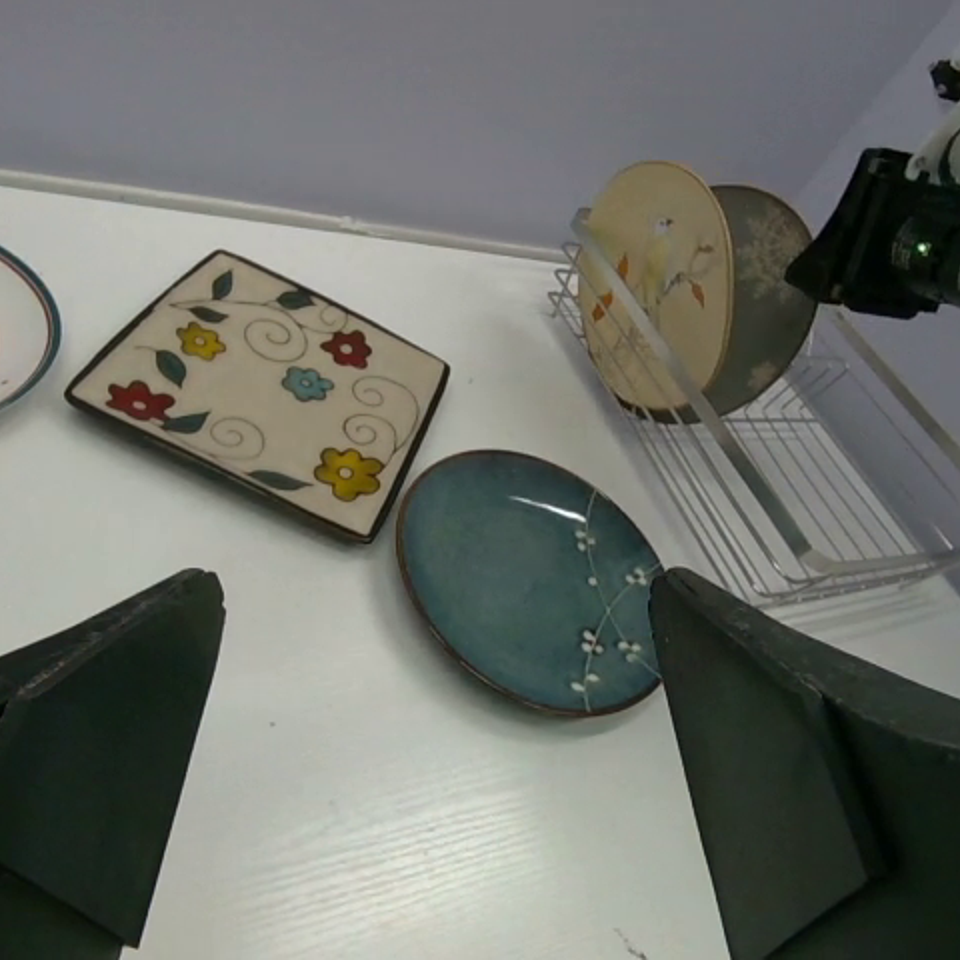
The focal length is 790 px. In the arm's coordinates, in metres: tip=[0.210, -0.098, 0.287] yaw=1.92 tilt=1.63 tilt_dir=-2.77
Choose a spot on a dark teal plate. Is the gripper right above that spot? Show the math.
Dark teal plate: pixel (529, 571)
Going straight down, the gripper lands at: (206, 933)
Offset right in the image ≈ 0.170 m
Offset up in the image ≈ 0.241 m
Image right, in the arm's axes = (cos(yaw), sin(yaw)) = (cos(1.92), sin(1.92)) = (-0.342, 0.940)
Image up, in the arm's axes = (-sin(yaw), cos(yaw)) = (-0.940, -0.342)
Move = offset right * image right + offset up * image up = 0.170 * (-0.342, 0.940) + 0.241 * (-0.940, -0.342) = (-0.285, 0.077) m
New position = tip + move = (0.210, -0.098) + (-0.285, 0.077) = (-0.075, -0.021) m
Distance to move = sqrt((-0.285)^2 + 0.077^2) = 0.295 m
Lined up (within 0.02 m)? 0.295 >= 0.02, so no
